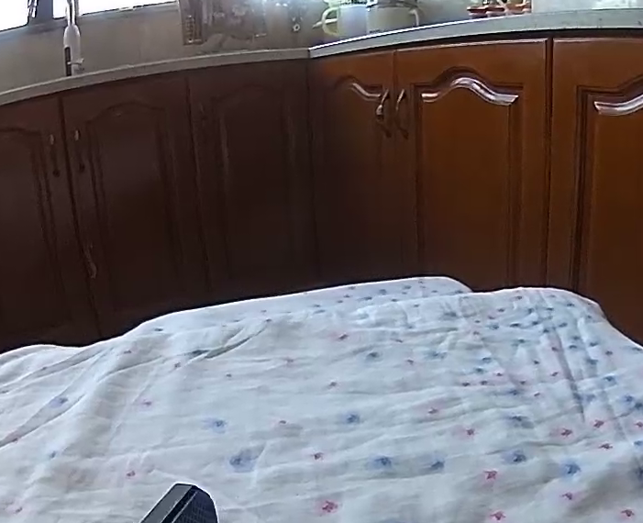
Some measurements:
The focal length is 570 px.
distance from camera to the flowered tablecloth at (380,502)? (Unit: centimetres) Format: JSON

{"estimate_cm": 25}

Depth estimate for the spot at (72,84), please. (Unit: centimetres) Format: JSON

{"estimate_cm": 131}

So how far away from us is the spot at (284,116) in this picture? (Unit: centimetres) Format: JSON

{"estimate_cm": 159}

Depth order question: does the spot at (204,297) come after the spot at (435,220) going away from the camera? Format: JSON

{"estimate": true}

